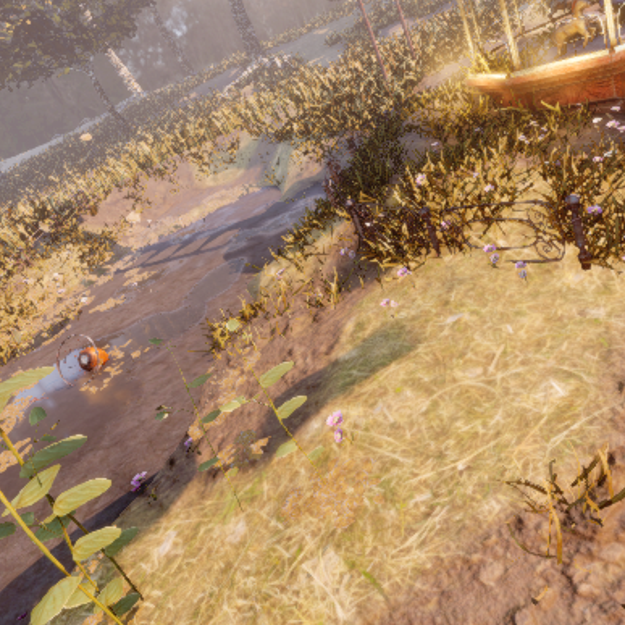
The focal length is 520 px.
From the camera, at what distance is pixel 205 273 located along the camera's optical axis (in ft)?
44.0

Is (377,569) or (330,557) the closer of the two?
(377,569)

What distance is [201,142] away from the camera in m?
25.2

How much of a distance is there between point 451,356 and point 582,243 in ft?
6.44

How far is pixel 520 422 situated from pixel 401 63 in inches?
732

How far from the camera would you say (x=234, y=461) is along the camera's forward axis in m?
6.10

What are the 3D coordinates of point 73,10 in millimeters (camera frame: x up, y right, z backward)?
(23201, -18096, -40824)

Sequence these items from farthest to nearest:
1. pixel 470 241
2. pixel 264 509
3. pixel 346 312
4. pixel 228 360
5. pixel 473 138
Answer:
pixel 473 138 > pixel 228 360 > pixel 346 312 > pixel 470 241 > pixel 264 509

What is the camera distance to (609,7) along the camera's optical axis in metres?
8.05

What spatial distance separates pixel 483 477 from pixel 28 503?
10.7ft

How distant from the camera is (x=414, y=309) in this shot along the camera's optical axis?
6.48 m

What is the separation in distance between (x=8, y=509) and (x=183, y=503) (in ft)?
8.30

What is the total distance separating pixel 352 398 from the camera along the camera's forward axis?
18.6 feet

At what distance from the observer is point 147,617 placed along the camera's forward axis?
4.78 m

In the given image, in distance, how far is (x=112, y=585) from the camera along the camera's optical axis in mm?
4220

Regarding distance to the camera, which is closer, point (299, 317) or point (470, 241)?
point (470, 241)

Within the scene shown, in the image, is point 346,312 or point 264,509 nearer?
point 264,509

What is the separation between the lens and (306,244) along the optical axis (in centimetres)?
1039

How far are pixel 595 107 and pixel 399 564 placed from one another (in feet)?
30.6

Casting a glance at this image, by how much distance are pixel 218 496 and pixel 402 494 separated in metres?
2.39

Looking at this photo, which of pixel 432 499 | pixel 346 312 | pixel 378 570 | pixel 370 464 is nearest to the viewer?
pixel 378 570

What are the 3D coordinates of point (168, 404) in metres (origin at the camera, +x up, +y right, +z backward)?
(-1.42, -2.19, -8.34)

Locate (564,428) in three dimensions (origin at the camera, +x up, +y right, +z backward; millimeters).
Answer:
(-937, 2045, -4029)
